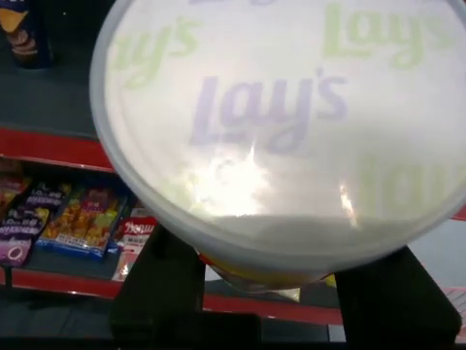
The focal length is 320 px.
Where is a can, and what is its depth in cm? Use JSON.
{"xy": [29, 50], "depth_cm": 53.8}
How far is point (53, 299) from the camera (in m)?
1.036
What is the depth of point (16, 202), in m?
0.831
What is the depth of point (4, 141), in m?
0.445
